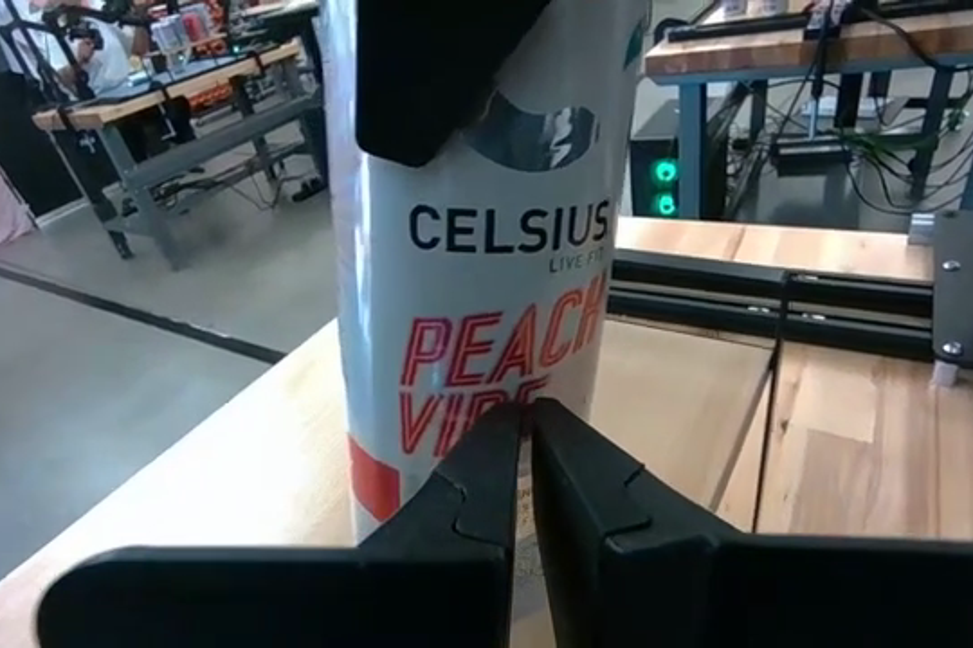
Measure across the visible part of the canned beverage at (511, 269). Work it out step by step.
Physical size ≈ 5.0 cm
Edge pixels: (339, 269), (608, 269)
Apparent size = 608 − 339 = 269 px
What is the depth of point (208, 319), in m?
2.502
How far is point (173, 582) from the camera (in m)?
0.036
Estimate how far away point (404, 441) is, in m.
0.115
